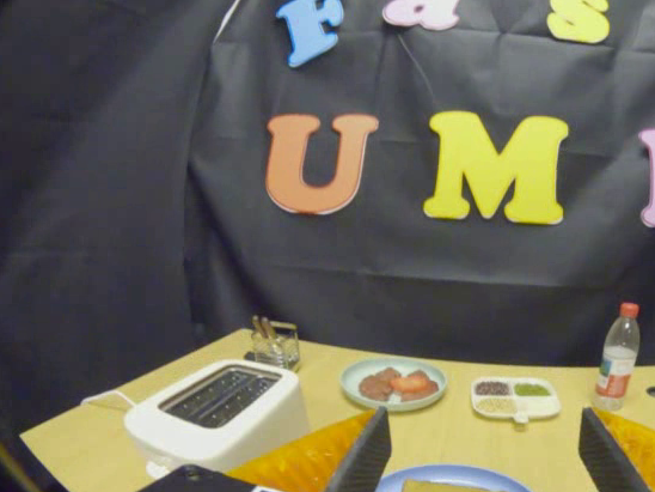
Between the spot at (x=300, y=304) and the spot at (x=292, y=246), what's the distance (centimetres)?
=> Around 17.9 centimetres
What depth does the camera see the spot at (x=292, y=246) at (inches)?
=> Around 41.6 inches
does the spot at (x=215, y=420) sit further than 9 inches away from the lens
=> Yes
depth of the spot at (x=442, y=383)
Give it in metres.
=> Around 0.676 metres
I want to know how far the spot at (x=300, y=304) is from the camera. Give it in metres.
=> Around 1.053 metres
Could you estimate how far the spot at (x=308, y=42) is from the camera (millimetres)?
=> Around 1027 millimetres
